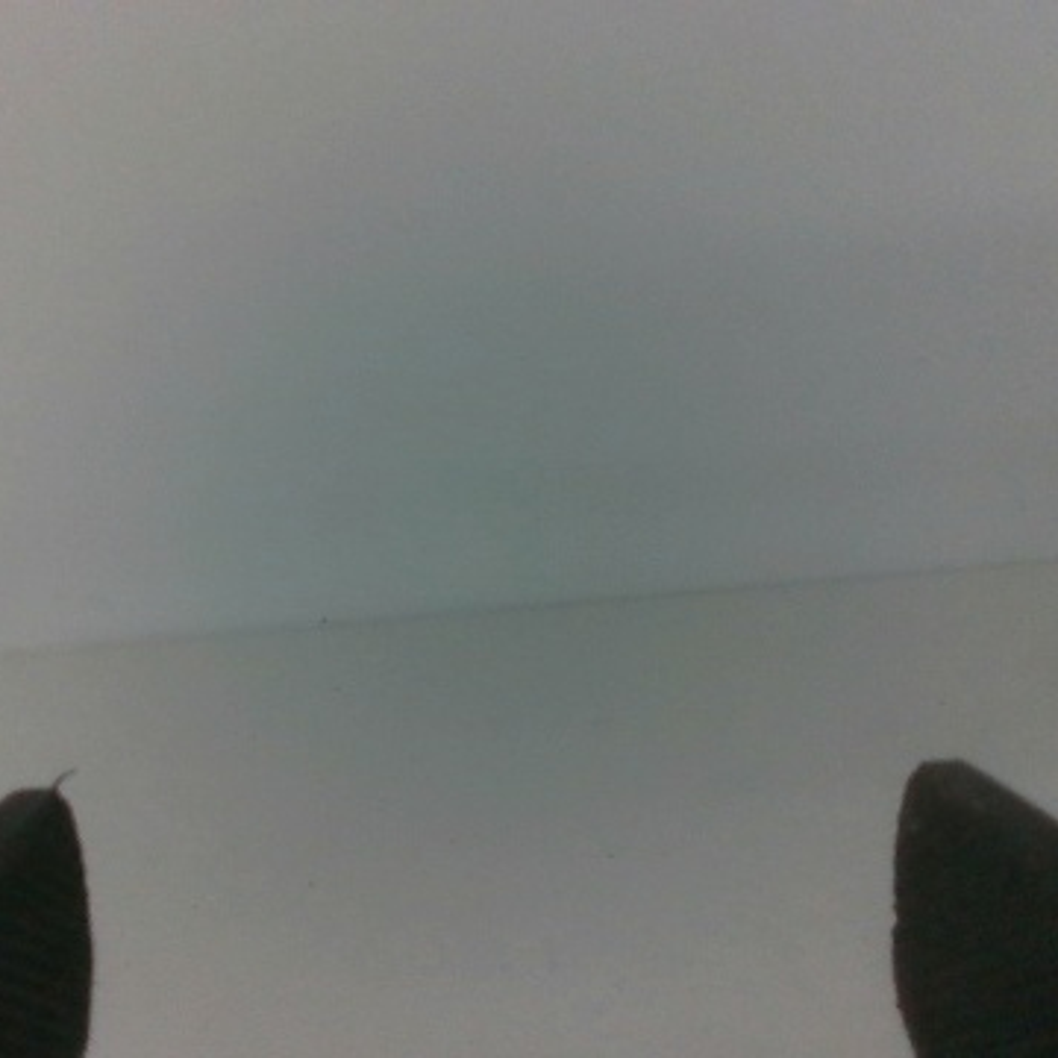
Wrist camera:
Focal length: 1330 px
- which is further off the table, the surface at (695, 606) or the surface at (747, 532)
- the surface at (747, 532)
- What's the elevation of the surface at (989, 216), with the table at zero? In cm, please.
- 17.3 cm
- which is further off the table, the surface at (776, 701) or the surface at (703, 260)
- the surface at (703, 260)
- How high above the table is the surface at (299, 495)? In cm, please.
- 6.8 cm
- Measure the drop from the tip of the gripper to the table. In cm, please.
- 20.7 cm
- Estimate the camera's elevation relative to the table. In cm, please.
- 27.8 cm
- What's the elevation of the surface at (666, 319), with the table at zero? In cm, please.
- 13.9 cm
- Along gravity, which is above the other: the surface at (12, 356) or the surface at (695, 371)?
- the surface at (12, 356)
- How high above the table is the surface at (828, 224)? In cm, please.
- 17.6 cm
